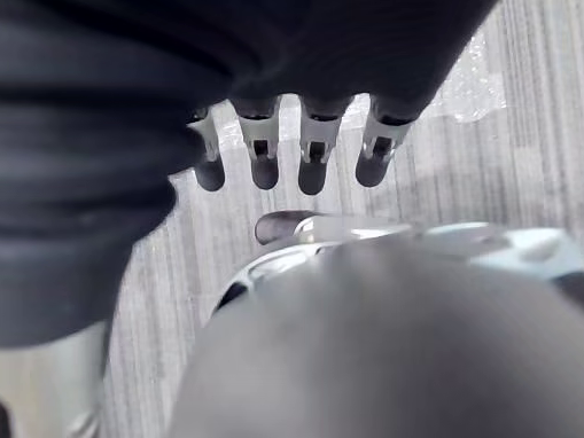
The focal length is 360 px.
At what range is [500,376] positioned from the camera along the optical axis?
0.119m

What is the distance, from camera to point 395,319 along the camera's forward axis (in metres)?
0.151

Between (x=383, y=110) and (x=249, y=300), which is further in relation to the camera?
(x=249, y=300)

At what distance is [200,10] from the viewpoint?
2.10 inches

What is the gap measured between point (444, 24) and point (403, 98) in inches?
1.29

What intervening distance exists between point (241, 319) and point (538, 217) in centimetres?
56.0

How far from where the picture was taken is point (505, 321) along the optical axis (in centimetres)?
14.4

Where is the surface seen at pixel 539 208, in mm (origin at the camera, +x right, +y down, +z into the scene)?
(366, -16, 564)

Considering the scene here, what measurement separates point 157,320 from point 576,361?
0.740 meters

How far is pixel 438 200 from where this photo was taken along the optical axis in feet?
1.941

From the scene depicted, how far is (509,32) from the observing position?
1.791 feet

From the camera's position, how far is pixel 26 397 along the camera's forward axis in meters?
0.074

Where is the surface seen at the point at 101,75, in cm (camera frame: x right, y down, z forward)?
(-2.6, -2.0, 4.8)

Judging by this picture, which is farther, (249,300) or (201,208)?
(201,208)

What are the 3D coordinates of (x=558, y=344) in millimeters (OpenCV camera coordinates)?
(93, 44, 133)

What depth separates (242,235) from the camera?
2.204 ft

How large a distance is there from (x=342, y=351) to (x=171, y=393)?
2.464 ft

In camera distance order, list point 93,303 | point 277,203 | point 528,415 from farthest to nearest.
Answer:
point 277,203
point 528,415
point 93,303

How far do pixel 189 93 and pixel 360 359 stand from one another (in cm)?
10.9

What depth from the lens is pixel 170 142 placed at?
0.062 m

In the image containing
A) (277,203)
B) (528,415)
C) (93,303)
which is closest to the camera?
(93,303)

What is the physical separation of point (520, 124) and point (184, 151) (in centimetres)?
61.8
